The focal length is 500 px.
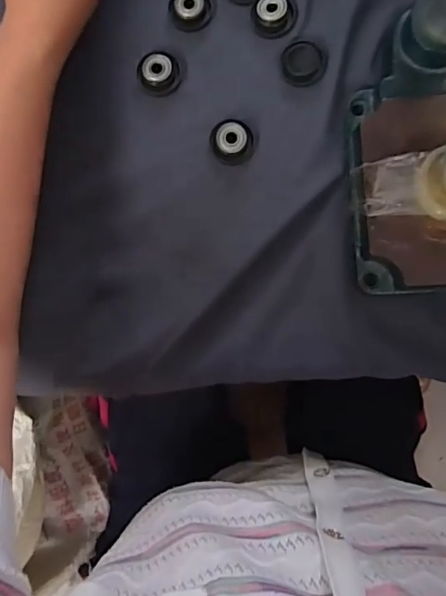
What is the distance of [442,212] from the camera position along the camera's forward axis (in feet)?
1.026

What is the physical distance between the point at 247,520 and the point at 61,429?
0.341 metres

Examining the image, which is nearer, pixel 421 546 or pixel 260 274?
pixel 421 546

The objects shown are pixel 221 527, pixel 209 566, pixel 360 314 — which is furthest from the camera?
pixel 360 314

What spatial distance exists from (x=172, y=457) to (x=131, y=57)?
327mm

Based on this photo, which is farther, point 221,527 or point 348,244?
point 348,244

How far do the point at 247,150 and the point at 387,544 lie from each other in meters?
0.272

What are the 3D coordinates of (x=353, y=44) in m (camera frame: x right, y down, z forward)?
(0.096, -0.185, 0.362)

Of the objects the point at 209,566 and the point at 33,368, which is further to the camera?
the point at 33,368

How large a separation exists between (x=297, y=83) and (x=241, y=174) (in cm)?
7.9

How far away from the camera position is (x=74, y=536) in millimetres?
568

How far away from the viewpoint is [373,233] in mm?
331

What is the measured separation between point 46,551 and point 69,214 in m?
0.392

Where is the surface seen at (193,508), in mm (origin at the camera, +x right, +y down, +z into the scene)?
(-19, 131, 314)

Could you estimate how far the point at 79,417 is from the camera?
1.873 feet

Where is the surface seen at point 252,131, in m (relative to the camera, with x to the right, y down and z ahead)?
(0.022, -0.124, 0.369)

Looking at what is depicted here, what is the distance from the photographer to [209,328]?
357 mm

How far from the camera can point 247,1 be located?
37.1 centimetres

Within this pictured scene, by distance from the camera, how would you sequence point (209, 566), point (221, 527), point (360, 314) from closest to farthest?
point (209, 566)
point (221, 527)
point (360, 314)

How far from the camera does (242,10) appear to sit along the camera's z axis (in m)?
0.371

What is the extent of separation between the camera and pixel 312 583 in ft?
0.823

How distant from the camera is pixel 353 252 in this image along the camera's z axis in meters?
0.353

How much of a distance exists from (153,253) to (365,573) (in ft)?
0.777
